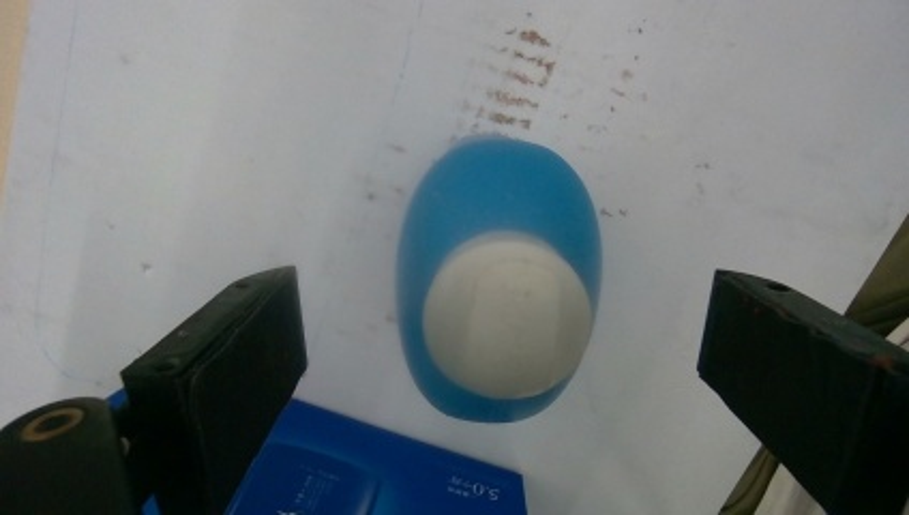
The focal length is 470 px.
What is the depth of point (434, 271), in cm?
9.7
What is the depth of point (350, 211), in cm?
28.0
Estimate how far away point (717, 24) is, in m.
0.251
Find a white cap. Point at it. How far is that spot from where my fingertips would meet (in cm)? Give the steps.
Where the fingertips would meet: at (494, 289), depth ≈ 11.4 cm
White cap: at (509, 318), depth ≈ 8.3 cm
Forward = object depth - fingertip depth = 8.3 - 11.4 = -3.1 cm
Right of the fingertips ≈ 0.0 cm
Down from the fingertips ≈ 0.3 cm
Total distance = √(forward² + right² + down²) = √((-3.1)² + 0.0² + 0.3²) = 3.1 cm
